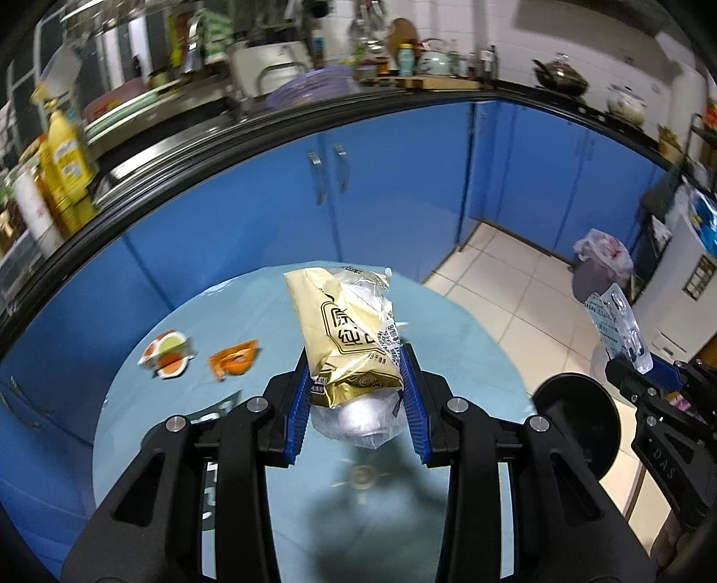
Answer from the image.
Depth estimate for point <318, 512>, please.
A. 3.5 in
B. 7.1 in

B

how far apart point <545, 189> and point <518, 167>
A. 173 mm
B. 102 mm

A

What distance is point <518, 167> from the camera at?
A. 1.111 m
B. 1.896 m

A

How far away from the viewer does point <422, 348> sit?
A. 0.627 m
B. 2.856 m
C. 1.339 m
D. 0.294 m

D

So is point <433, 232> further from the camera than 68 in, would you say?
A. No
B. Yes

A

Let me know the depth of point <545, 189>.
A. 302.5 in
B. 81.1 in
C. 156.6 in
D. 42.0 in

D

